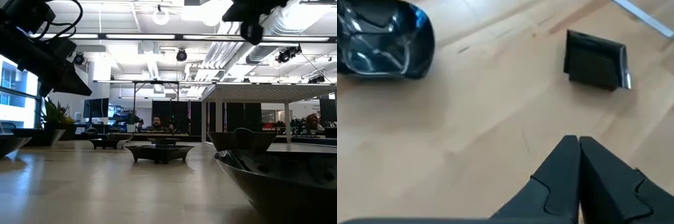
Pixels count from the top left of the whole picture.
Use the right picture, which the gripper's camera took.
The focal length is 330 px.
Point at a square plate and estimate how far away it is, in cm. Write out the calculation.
Position in the image: (596, 60)
Edge pixels: (565, 54), (627, 69)
Apparent span = √((627 − 565)² + (69 − 54)²) = 64 px
Real span ≈ 6.1 cm
Depth = focal length × real span / apparent span = 330 × 6.1 / 64 = 31.5 cm
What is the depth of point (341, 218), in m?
0.183
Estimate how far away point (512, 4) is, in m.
0.353
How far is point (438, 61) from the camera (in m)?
0.275
